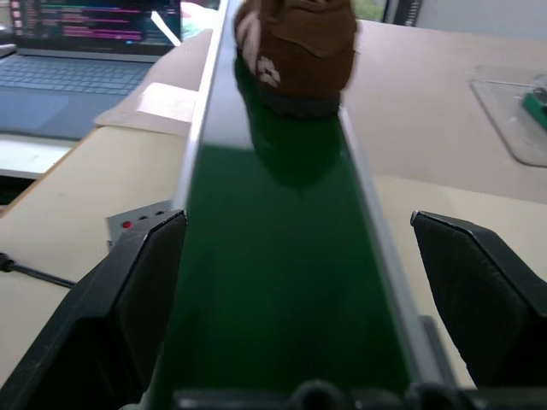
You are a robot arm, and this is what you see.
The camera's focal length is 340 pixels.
The distance from the camera to the shoe at <295, 47> is 19 centimeters.
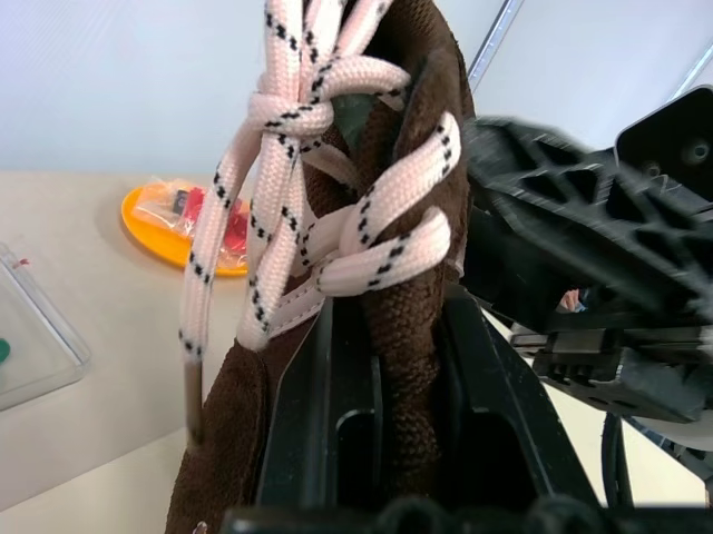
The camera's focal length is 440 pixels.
The distance from the camera to the worktop at <101, 302> is 37 centimeters.
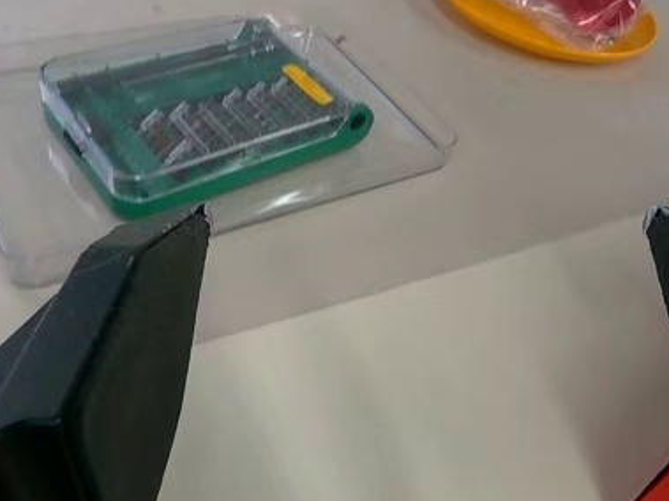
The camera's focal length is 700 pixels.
The distance from the camera to the surface at <182, 159> is 33 centimeters.
